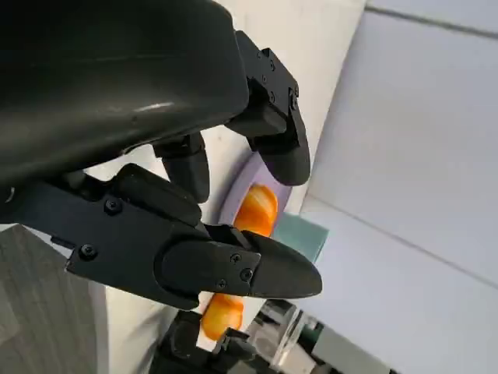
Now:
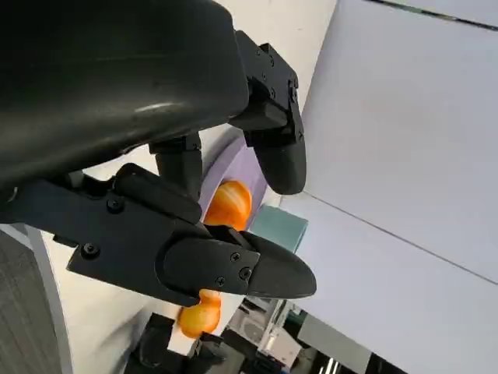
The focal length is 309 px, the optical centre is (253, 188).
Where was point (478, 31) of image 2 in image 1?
out of view
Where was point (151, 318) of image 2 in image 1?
[179, 313]
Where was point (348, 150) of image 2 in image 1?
[368, 162]
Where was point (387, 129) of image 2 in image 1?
[407, 142]
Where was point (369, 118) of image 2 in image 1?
[390, 131]
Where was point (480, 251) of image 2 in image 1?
out of view
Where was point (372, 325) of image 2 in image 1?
[390, 339]
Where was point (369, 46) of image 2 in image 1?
[390, 62]
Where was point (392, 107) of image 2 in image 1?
[412, 121]
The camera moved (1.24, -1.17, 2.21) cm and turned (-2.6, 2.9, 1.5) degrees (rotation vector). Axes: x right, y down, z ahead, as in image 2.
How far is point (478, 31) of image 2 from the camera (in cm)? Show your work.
Match in image 1: out of view, so can't triangulate
Depth ≈ 44.6 cm
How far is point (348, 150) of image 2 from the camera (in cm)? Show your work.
Match in image 1: (368, 162)
Lens distortion: small
Corrected for the turn = (368, 162) rotated by (2.6, -2.9, -1.5) degrees = (350, 146)
Shift in y = 146 - 150 = -4 px, too small to triangulate
Depth ≈ 62.2 cm
